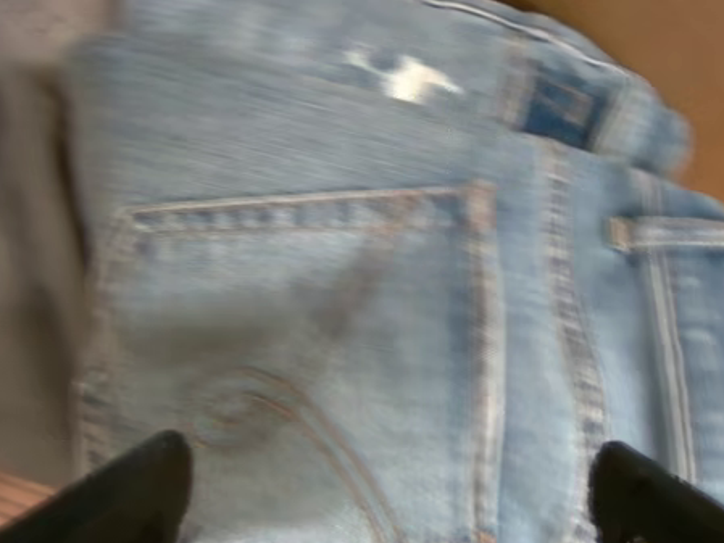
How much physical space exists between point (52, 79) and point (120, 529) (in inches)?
6.96

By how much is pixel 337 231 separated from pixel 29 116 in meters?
0.118

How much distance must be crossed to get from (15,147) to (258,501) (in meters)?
0.147

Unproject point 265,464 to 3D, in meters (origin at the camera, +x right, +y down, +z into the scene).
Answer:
(-0.029, 0.059, 0.161)

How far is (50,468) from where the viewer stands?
0.637ft

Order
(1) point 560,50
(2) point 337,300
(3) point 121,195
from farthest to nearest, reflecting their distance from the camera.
(1) point 560,50
(2) point 337,300
(3) point 121,195

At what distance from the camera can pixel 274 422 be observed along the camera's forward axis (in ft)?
0.533

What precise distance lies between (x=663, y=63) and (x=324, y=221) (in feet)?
0.554

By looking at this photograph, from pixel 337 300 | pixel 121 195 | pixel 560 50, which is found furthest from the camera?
pixel 560 50

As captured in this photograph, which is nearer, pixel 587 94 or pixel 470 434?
pixel 470 434

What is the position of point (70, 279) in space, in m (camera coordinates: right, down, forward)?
(-0.104, 0.003, 0.194)

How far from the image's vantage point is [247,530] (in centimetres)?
16.2

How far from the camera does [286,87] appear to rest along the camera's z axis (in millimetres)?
167

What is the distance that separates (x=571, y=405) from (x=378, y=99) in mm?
125

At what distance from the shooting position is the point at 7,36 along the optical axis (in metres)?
0.189

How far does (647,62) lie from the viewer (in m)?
0.223

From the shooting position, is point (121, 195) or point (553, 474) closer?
point (121, 195)

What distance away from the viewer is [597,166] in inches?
7.83

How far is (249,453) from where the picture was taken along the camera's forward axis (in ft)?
0.523

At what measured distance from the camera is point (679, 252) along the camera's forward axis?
0.188m

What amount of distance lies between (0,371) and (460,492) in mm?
163

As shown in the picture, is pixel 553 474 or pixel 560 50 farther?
pixel 560 50

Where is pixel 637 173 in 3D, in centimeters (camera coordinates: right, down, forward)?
(11.0, -3.9, 20.1)
